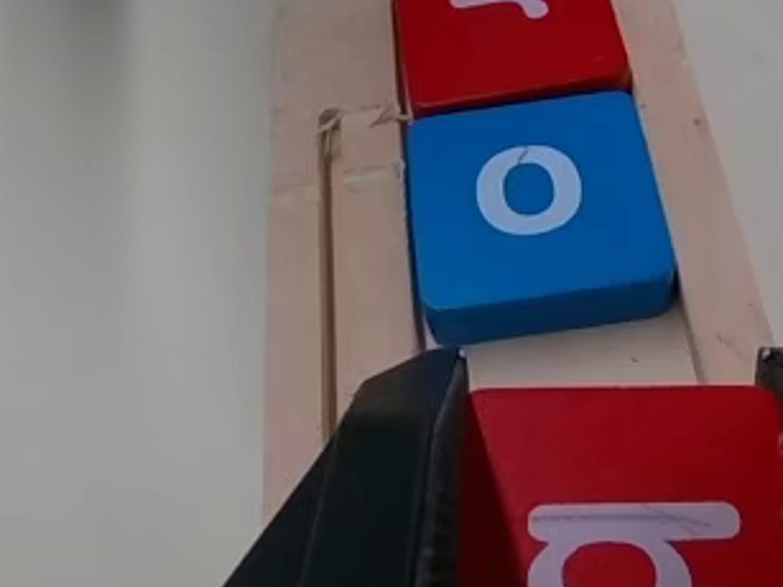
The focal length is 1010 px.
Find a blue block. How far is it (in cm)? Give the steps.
Position in the image: (536, 210)
Edges: (413, 234), (658, 199)
Apparent span = sqrt((658 - 413)^2 + (234 - 199)^2) = 247 px
Actual span: about 3.2 cm
Distance = focal length * actual span / apparent span = 1010 * 3.2 / 247 = 13.1 cm
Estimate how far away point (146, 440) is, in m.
0.131
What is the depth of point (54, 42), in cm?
16.9
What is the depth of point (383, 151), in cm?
14.7
